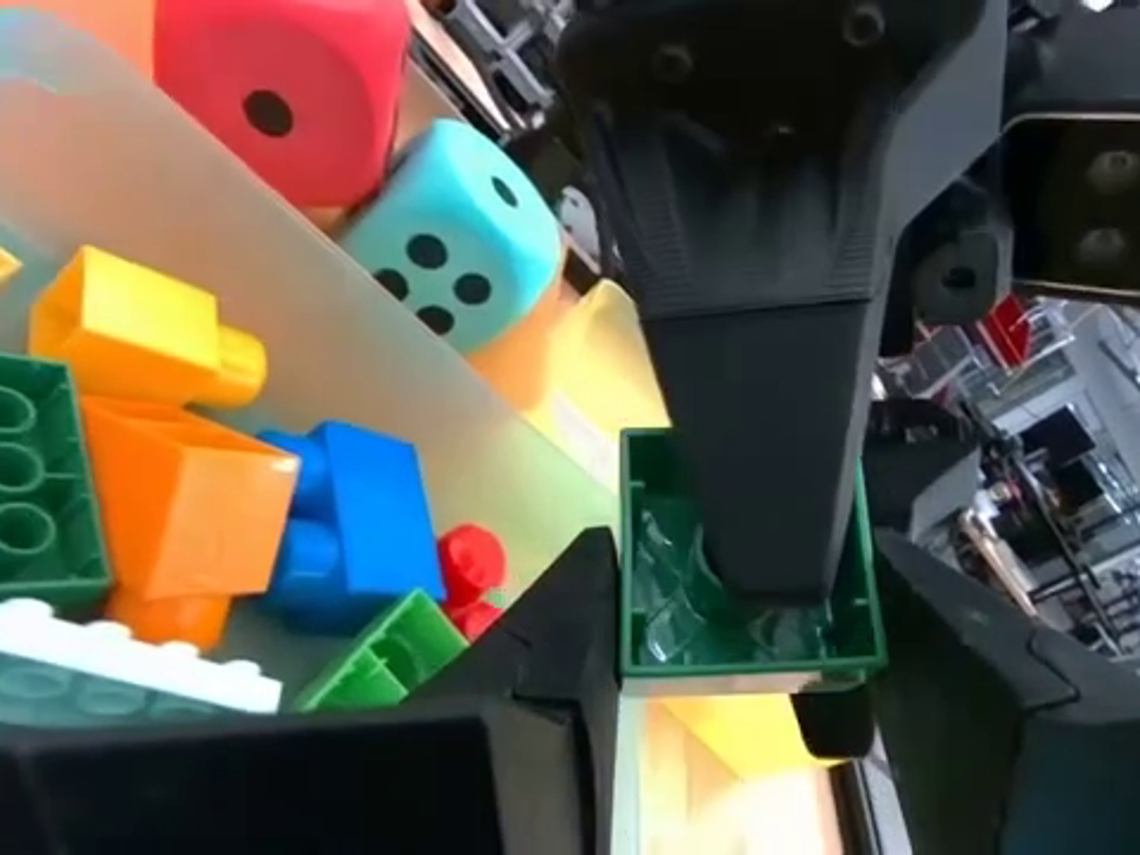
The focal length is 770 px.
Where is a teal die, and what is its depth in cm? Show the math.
Pixel: (452, 238)
Endpoints: (395, 176), (536, 300)
Size in pixels = √((536 − 395)² + (300 − 176)²) = 188 px
Physical size ≈ 7.7 cm
Distance = focal length × physical size ÷ size in pixels = 770 × 7.7 ÷ 188 = 31.5 cm
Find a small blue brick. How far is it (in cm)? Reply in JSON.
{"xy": [357, 559], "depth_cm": 23.3}
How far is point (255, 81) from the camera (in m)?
0.272
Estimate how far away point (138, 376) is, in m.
0.216
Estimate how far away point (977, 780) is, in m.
0.077
